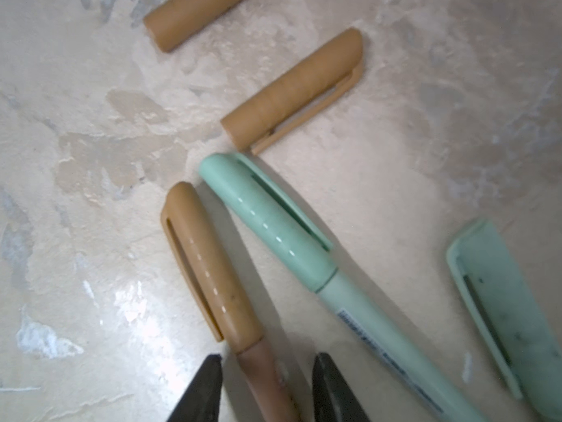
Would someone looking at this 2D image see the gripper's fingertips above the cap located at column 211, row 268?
no

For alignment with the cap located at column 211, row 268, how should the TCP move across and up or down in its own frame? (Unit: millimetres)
left by 18 millimetres; up by 31 millimetres

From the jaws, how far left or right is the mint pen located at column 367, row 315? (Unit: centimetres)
right by 3.3 centimetres

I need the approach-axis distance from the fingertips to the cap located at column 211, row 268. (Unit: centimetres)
approx. 1.5 centimetres

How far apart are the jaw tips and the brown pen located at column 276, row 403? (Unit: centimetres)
approx. 0.9 centimetres

